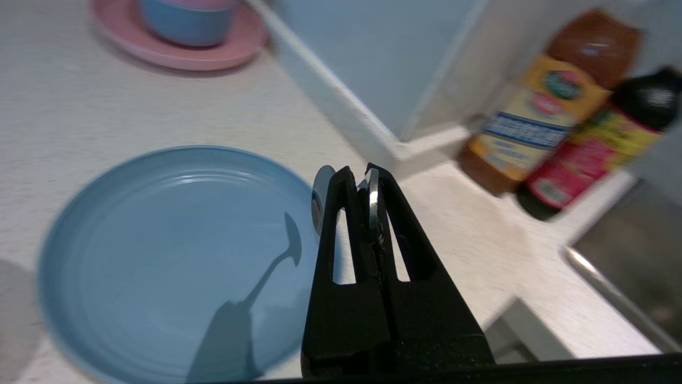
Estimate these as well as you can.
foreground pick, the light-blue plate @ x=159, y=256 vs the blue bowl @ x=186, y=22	The light-blue plate.
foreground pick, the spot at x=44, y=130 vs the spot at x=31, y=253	The spot at x=31, y=253.
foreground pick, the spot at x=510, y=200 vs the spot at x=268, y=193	The spot at x=268, y=193.
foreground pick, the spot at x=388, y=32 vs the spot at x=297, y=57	The spot at x=388, y=32.
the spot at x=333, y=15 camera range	40.2 cm.
